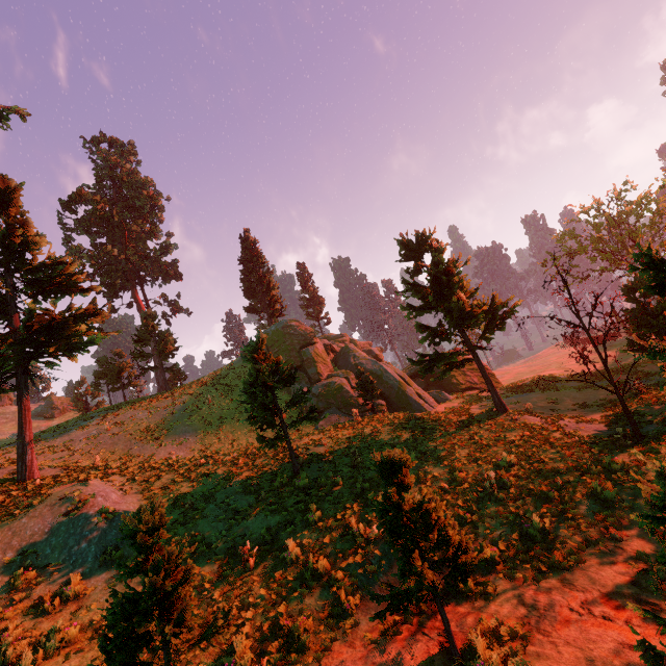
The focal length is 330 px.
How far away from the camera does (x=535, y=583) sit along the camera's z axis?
289 inches

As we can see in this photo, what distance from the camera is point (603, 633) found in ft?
18.6

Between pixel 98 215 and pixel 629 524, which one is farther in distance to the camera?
pixel 98 215

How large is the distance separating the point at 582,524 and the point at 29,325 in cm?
2195

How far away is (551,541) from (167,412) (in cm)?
2658

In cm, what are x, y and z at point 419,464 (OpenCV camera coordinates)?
(350, 531, 1343)

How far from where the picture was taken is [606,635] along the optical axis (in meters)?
5.61

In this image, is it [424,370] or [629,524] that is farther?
[424,370]

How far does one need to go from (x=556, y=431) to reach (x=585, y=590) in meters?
9.30

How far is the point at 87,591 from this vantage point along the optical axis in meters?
8.93

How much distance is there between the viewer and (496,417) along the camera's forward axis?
17281 millimetres

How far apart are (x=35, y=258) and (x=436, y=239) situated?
2220 centimetres

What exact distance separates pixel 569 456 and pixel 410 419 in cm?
831

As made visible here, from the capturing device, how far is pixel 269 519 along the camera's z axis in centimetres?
1125

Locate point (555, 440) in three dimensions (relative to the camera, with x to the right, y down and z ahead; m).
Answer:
(8.97, 4.35, 13.45)

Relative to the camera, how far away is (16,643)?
7.03 meters

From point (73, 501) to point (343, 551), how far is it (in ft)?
32.4

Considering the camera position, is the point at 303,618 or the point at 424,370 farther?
the point at 424,370

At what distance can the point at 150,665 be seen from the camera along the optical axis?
17.7 feet

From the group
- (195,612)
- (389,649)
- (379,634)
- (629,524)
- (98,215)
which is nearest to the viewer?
(389,649)

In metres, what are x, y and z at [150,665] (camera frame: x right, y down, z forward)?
(-2.96, 5.38, 5.39)

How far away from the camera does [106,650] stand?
5.26 metres

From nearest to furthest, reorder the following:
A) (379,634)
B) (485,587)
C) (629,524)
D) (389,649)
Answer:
1. (389,649)
2. (379,634)
3. (485,587)
4. (629,524)
